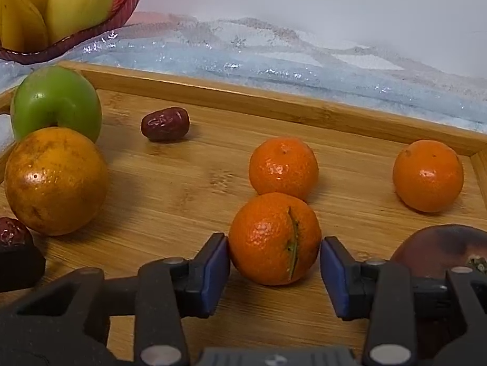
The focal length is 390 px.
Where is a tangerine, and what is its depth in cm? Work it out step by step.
Position in the image: (274, 234)
Opposite edges: (263, 284), (285, 194)
Apparent span = sqrt((285 - 263)**2 + (284 - 194)**2) = 93 px
True span ~ 3.4 cm
Distance from the camera = focal length * true span / apparent span = 390 * 3.4 / 93 = 14.3 cm
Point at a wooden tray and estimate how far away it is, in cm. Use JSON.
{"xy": [177, 193], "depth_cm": 20.9}
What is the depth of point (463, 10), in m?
0.494
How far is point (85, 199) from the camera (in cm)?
16.0
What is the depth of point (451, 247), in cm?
13.4
